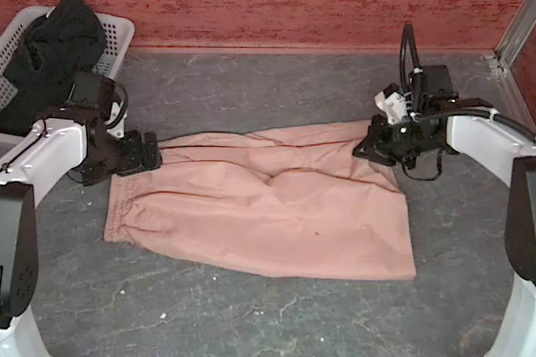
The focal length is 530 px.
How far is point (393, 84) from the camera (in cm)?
95.8
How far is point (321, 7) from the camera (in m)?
1.175
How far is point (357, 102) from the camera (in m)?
1.149
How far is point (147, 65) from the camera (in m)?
1.211
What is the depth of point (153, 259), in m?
0.918
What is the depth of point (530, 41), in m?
1.199
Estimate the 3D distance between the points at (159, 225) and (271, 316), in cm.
23.5
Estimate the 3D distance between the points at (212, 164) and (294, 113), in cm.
26.1
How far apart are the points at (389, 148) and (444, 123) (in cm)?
15.7
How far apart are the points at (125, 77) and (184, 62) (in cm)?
13.6
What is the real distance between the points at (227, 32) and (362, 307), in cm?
65.6
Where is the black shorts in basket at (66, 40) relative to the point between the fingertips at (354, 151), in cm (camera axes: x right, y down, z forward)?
-57.4, -22.1, 13.1
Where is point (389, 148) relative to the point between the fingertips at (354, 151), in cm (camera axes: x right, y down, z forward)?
3.4, -1.4, -10.0
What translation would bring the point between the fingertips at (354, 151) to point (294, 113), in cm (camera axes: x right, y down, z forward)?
-9.6, -6.7, 13.7
